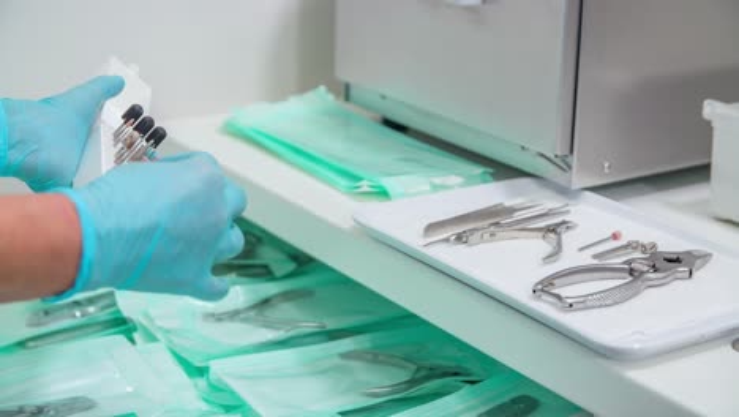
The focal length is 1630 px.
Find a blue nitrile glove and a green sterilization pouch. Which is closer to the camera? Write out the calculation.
Blue nitrile glove: pixel (158, 226), depth ≈ 108.5 cm
Green sterilization pouch: pixel (266, 313), depth ≈ 137.8 cm
Comparison: 108.5 < 137.8
Answer: blue nitrile glove
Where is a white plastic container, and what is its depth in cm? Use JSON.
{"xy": [111, 122], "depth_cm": 125.9}
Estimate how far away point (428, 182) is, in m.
1.360
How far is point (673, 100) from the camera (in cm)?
133.8
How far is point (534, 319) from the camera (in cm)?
112.1
